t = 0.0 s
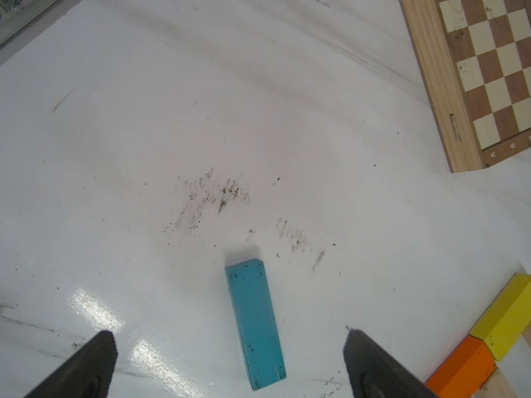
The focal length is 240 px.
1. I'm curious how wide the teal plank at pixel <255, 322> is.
Approximately 0.030 m.
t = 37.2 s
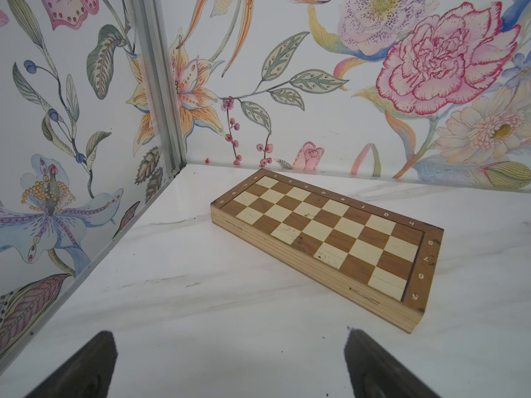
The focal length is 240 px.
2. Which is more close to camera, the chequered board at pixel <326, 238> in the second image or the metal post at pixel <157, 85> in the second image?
That would be the chequered board.
